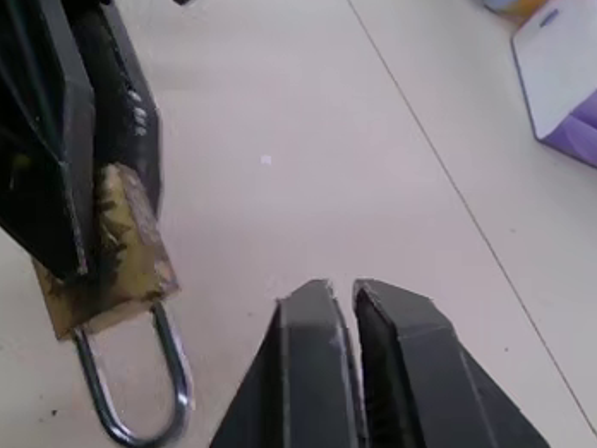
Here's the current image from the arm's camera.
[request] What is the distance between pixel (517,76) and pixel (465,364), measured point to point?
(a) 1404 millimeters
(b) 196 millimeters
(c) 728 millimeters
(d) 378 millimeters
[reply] (d)
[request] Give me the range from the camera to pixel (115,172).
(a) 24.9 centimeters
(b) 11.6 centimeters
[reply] (b)
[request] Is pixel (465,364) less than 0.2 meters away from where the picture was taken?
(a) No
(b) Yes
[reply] (b)
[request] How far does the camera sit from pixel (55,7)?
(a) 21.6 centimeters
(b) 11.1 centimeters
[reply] (b)
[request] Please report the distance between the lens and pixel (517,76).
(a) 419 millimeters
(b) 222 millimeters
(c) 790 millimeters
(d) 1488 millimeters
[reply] (a)
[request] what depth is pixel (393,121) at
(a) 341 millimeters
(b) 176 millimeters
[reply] (a)
